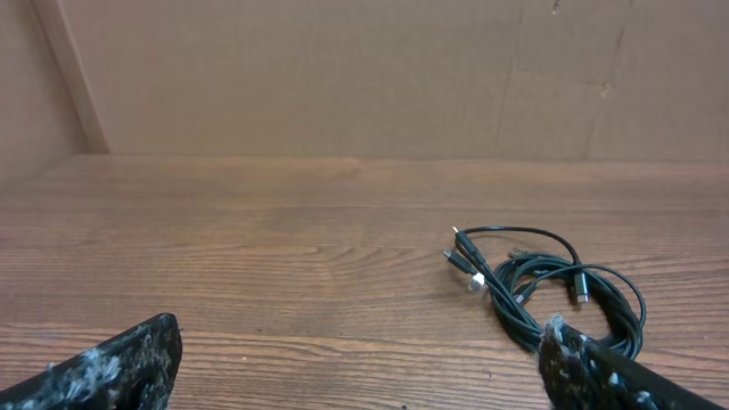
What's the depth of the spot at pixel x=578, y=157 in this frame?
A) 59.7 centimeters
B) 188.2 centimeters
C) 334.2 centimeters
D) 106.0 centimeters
A
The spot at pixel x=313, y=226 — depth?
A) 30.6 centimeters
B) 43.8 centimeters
B
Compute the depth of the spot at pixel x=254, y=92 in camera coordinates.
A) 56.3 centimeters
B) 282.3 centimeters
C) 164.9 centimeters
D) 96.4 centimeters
A
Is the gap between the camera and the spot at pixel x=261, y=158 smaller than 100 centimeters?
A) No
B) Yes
B
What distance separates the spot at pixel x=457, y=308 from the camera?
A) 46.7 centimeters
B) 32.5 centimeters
B
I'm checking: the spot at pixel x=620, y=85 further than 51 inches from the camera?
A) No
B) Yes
A
